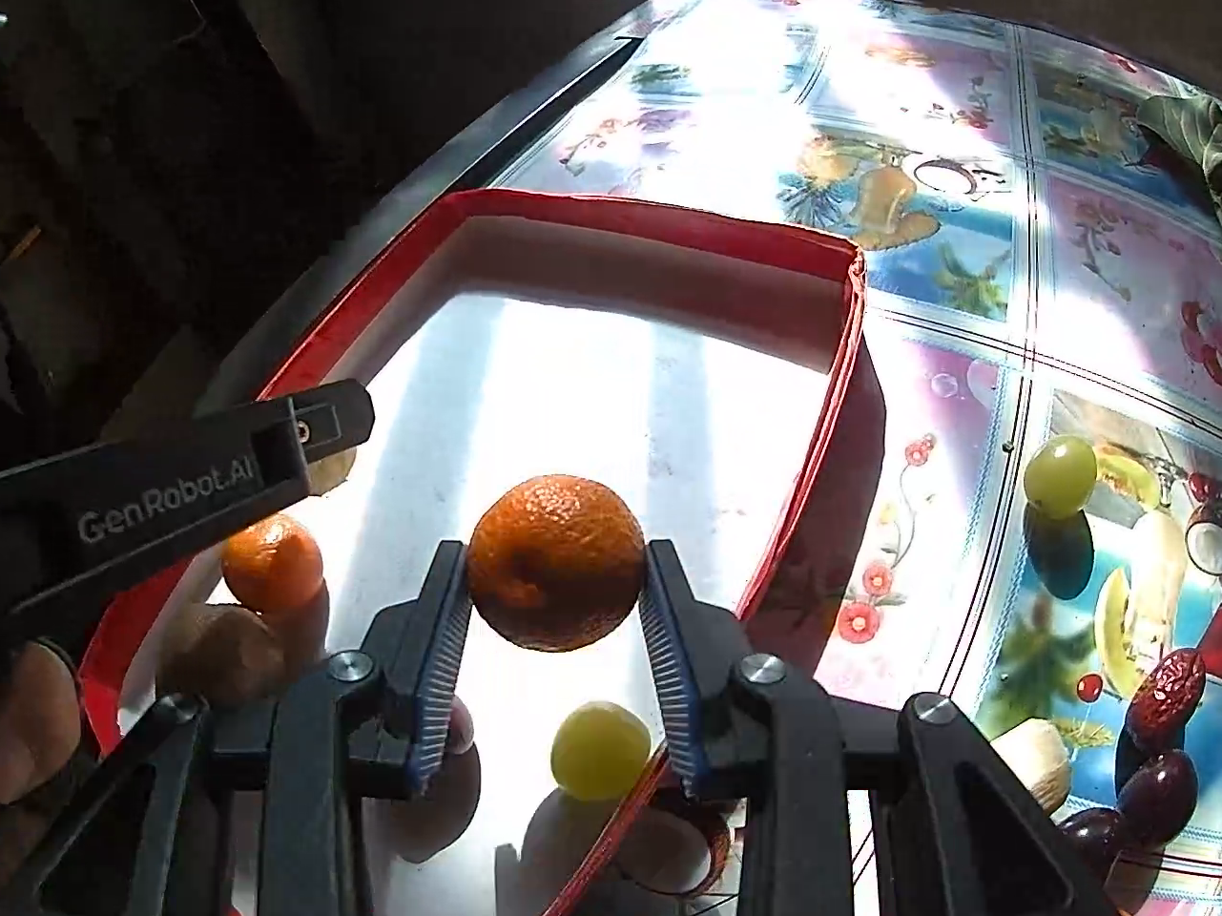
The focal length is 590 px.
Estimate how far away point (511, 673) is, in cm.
15.6
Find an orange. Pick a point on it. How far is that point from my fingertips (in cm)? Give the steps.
Where the fingertips would meet: at (556, 573), depth ≈ 12.9 cm
Orange: at (555, 555), depth ≈ 10.5 cm
Ahead = object depth - fingertip depth = 10.5 - 12.9 = -2.4 cm
Right of the fingertips ≈ 0.0 cm
Down from the fingertips ≈ -1.0 cm
Total distance = sqrt(ahead^2 + right^2 + down^2) = sqrt((-2.4)^2 + 0.0^2 + (-1.0)^2) = 2.6 cm
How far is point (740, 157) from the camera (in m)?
0.275
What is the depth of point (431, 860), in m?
0.125
